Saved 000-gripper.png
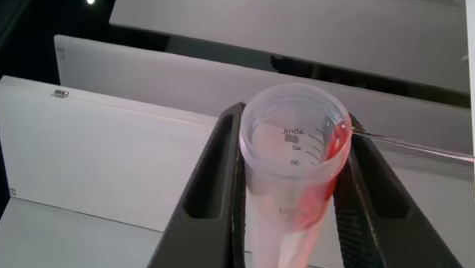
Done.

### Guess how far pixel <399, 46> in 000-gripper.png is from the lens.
146.8 cm.

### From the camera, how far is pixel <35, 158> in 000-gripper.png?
108.1 cm.

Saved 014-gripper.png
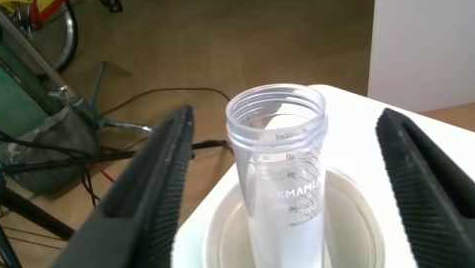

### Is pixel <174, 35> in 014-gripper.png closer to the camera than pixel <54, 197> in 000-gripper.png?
Nope.

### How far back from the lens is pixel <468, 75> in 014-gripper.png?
98.4 cm.

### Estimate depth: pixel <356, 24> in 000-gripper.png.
149.8 cm.

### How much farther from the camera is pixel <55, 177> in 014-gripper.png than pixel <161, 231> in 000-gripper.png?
20.6 cm.

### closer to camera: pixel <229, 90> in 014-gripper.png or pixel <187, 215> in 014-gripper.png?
Pixel <187, 215> in 014-gripper.png.

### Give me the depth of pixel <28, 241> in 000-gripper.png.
111.8 cm.

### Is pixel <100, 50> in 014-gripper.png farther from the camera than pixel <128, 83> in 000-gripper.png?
Yep.

